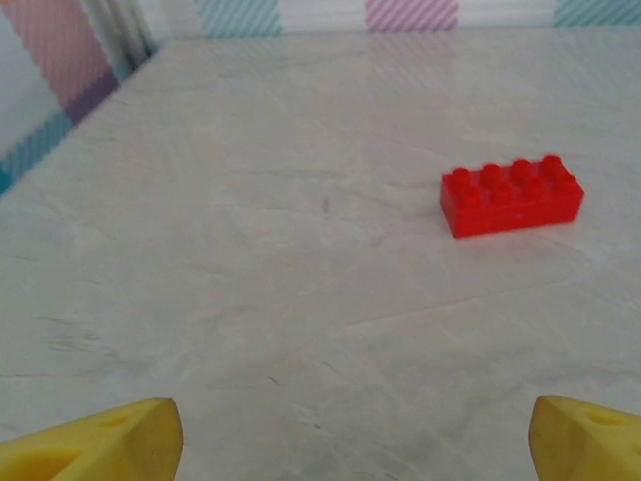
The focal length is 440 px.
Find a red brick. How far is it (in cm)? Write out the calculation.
Location: (511, 195)
Edges: (440, 205), (579, 186)
Size in pixels = √((579 − 440)² + (205 − 186)²) = 140 px
Real size ≈ 6.8 cm
Depth = focal length × real size / size in pixels = 440 × 6.8 / 140 = 21.4 cm
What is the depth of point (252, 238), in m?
0.239
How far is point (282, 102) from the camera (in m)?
0.344
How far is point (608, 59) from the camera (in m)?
0.343
